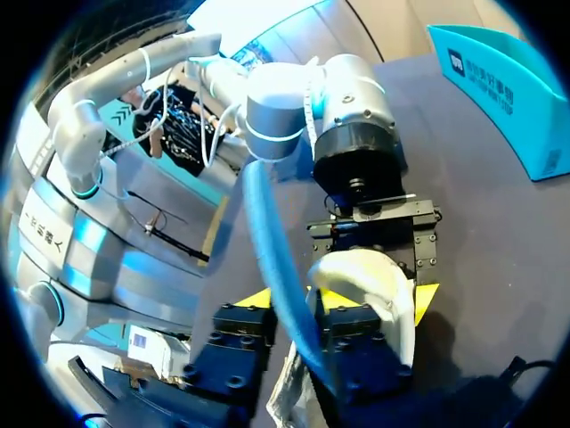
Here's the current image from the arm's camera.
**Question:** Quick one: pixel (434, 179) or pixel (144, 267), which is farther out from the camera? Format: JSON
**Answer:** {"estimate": "pixel (144, 267)"}

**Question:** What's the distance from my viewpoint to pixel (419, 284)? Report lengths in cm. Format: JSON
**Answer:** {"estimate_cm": 12.0}

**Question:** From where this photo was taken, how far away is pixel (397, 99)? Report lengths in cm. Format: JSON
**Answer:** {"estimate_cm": 30.4}

